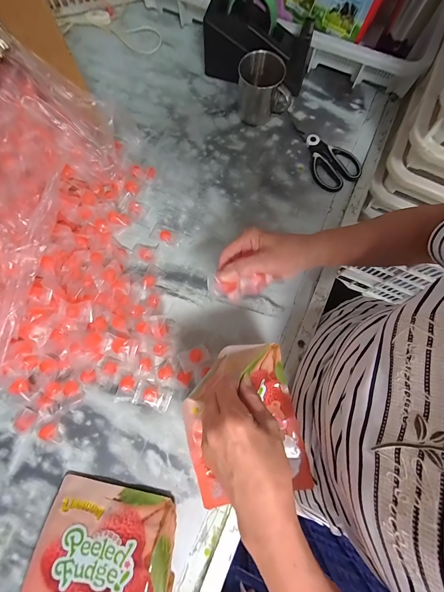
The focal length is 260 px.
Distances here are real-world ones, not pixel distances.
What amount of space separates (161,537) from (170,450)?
0.314 ft

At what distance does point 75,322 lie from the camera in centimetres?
38.8

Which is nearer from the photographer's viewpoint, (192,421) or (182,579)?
(192,421)

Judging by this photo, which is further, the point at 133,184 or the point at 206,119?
the point at 206,119

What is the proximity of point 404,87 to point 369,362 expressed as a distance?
591 mm

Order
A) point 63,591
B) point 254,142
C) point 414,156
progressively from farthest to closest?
point 254,142
point 414,156
point 63,591

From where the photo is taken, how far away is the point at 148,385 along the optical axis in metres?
0.386

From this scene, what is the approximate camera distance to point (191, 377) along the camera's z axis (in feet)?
1.284

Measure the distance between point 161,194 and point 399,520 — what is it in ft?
1.701

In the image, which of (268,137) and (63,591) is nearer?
(63,591)

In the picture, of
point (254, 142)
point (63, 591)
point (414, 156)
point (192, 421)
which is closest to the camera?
point (192, 421)

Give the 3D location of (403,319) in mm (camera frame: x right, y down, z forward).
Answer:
(172, 22, 243)

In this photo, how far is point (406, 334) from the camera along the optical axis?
0.235 metres

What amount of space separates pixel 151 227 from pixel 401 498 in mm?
466

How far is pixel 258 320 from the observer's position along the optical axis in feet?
1.379

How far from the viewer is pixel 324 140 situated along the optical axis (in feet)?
1.650

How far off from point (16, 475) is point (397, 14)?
1027 mm

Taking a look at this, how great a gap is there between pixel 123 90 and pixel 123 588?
0.818 m

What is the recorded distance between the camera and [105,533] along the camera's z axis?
32.8cm

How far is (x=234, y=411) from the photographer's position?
229 millimetres

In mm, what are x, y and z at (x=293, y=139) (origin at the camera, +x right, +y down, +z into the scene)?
(143, -311, 513)

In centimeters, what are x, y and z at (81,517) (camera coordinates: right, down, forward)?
(-18.4, 28.9, 33.6)

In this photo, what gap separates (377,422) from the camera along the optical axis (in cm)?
22.4
